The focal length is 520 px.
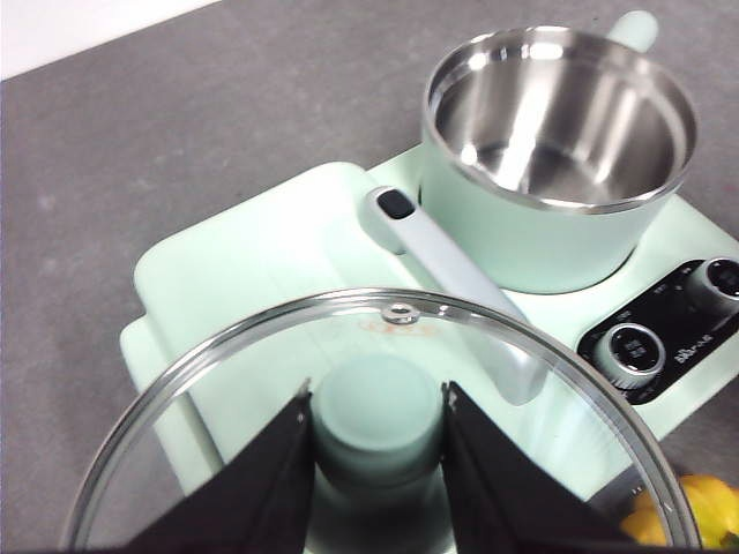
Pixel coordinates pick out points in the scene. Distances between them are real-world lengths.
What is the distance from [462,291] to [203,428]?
0.138 meters

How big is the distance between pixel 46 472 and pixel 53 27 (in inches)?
17.85

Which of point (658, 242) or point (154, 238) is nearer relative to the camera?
point (658, 242)

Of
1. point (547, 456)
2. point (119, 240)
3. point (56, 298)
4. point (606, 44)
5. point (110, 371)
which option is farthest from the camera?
point (119, 240)

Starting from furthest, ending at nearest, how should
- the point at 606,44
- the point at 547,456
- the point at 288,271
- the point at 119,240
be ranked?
the point at 119,240 → the point at 606,44 → the point at 288,271 → the point at 547,456

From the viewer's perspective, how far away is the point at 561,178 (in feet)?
1.302

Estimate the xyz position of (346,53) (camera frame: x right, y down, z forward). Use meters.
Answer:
(-0.034, -0.242, 0.567)

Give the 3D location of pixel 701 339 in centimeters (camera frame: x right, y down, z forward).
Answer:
(19.5, 3.8, 31.8)

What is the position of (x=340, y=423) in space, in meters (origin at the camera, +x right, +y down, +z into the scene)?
(-0.008, 0.029, 0.105)

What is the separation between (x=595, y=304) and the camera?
333mm

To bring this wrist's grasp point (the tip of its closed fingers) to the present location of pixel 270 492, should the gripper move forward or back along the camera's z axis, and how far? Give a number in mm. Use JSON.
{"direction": "back", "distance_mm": 44}

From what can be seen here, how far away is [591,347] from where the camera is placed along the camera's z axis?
309 millimetres

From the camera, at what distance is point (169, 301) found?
11.90 inches

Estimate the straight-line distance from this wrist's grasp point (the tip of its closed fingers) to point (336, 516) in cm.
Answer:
2.6

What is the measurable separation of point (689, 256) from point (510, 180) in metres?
0.132

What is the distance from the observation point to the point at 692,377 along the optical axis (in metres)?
0.306

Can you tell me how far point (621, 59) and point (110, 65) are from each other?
499 millimetres

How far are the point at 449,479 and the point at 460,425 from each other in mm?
11

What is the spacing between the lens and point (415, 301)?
0.192 m

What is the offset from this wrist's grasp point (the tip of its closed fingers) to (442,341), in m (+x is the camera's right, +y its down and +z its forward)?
(0.023, -0.006, 0.071)

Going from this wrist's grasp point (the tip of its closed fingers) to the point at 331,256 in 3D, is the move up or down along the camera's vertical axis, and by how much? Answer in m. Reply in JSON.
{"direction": "up", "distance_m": 0.042}

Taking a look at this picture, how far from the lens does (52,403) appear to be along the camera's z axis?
0.359m

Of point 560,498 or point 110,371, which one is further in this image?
point 110,371

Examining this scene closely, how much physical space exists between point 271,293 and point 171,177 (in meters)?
0.231

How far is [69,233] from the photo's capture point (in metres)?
0.438

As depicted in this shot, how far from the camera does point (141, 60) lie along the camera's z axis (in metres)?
0.562
